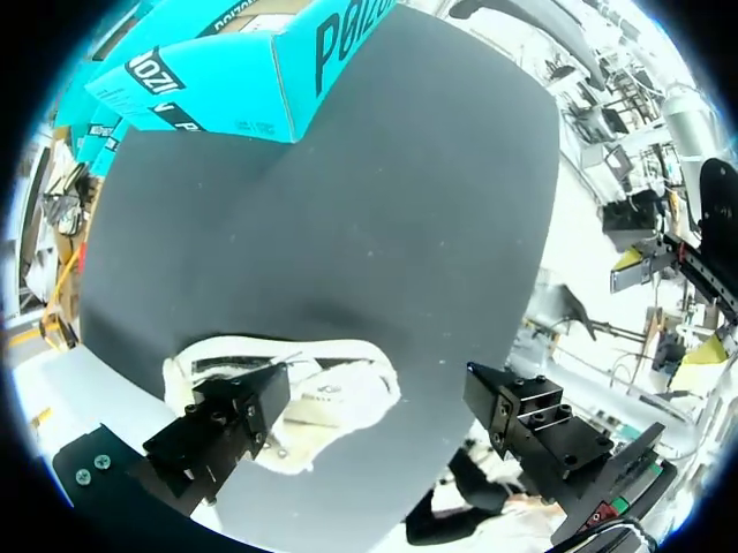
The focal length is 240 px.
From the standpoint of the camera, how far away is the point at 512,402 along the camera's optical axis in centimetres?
6.3

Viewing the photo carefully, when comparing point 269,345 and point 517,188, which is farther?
point 517,188

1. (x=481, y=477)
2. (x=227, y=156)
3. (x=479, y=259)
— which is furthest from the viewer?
(x=481, y=477)

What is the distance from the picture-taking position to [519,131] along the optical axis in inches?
11.13

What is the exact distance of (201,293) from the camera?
21.6 centimetres

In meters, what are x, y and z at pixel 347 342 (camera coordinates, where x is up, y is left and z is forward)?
(-0.060, 0.029, 0.241)

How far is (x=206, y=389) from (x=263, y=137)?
0.25 meters

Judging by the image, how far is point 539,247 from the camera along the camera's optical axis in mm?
300

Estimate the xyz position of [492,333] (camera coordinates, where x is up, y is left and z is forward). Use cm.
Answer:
(-6.6, -15.3, 29.1)

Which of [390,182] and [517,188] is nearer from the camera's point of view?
[390,182]

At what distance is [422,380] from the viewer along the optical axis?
0.28 m

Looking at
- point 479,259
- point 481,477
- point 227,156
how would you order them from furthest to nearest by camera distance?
point 481,477, point 479,259, point 227,156

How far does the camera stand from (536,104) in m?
0.29

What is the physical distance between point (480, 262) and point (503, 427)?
24.0 cm

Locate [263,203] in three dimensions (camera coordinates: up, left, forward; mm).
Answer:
(83, 117, 223)

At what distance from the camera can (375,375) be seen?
21.3 cm

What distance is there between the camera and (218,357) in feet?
0.63

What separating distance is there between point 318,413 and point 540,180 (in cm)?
43.3

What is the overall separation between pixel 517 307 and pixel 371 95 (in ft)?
1.11

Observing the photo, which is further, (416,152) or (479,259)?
(479,259)

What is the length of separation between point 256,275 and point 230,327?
66 millimetres

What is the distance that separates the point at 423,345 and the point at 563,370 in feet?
3.27

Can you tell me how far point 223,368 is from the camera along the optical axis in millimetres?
181
